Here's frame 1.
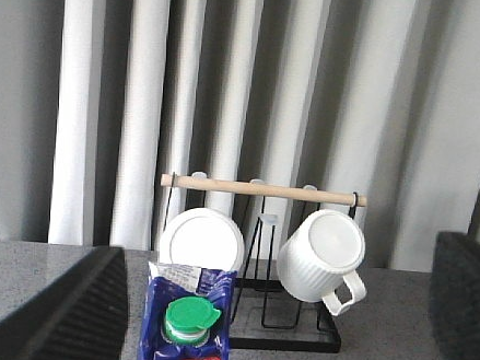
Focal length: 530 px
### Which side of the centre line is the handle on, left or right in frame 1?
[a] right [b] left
[a]

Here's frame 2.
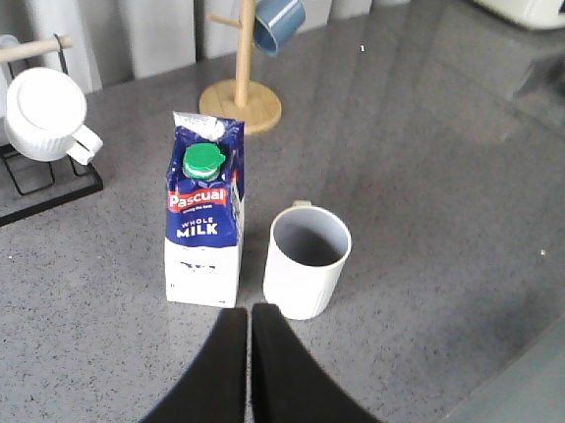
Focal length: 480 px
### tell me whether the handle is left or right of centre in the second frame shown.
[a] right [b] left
[b]

